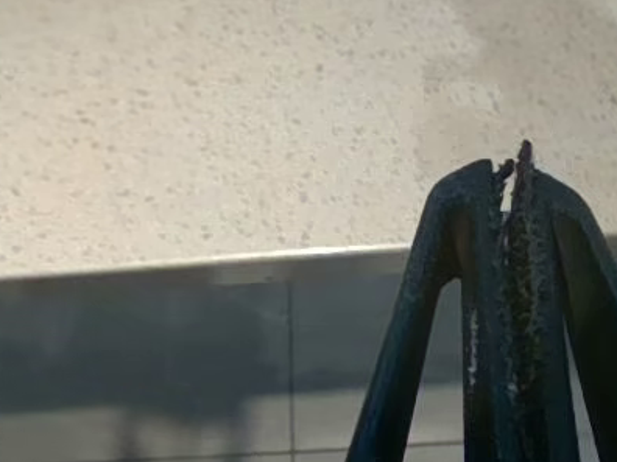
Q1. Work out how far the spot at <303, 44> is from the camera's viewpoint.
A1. approximately 51.5 cm

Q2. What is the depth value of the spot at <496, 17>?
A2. approximately 50.4 cm

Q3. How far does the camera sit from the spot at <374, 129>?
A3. approximately 49.4 cm

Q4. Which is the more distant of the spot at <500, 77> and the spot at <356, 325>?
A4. the spot at <356, 325>

